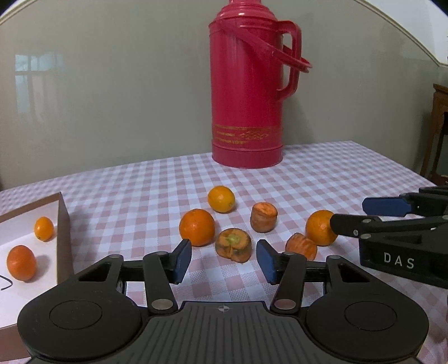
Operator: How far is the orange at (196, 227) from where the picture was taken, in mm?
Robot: 205 millimeters
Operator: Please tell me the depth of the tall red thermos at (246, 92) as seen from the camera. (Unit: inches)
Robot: 13.2 inches
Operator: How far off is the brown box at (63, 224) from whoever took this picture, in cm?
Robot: 20.0 centimeters
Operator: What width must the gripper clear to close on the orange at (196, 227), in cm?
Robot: 3.8 centimeters
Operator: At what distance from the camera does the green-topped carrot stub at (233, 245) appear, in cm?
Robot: 18.8 centimeters
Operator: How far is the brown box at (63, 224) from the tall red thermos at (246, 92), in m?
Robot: 0.347 meters
